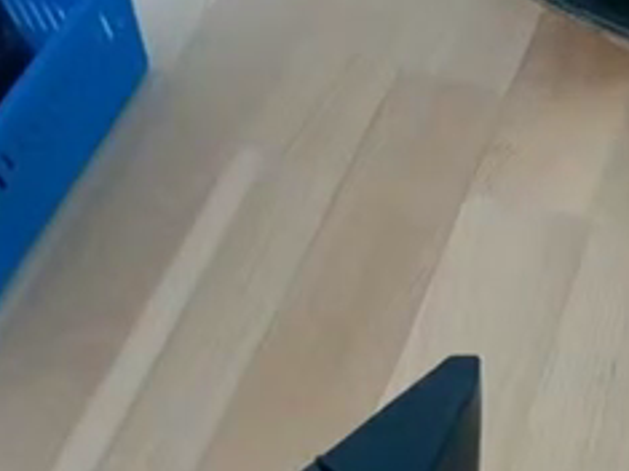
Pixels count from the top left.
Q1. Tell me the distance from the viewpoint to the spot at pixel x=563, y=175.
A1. The spot at pixel x=563, y=175 lies at roughly 30.5 cm from the camera.

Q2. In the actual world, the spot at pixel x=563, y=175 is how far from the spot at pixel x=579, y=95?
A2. A straight line from the spot at pixel x=563, y=175 to the spot at pixel x=579, y=95 would be 3.8 cm long.

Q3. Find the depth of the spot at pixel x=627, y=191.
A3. In camera coordinates, the spot at pixel x=627, y=191 has a depth of 29.4 cm.

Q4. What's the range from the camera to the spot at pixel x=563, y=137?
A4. From the viewpoint of this photo, the spot at pixel x=563, y=137 is 31.3 cm away.

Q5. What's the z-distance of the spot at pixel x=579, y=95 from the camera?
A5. In this image, the depth of the spot at pixel x=579, y=95 is roughly 32.1 cm.

